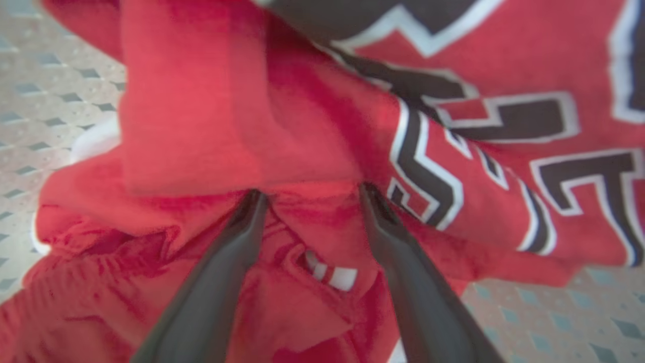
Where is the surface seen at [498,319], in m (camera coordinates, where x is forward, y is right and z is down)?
(0.103, 0.076, 0.063)

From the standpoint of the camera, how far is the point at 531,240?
7.8cm

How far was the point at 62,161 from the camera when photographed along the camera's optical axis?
4.74 inches

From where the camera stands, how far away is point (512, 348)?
0.094 m

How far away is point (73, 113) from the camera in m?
0.110

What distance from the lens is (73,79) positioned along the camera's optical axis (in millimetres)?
99

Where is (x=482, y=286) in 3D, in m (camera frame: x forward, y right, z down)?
(0.115, 0.076, 0.054)

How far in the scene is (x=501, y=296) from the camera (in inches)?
4.22

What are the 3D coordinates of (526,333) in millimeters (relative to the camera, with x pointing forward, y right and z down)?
(93, 81, 64)

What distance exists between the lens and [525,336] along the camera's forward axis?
93 millimetres

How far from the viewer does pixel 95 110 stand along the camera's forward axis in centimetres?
11.8

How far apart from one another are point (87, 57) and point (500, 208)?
16.6 centimetres

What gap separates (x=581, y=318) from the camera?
84mm
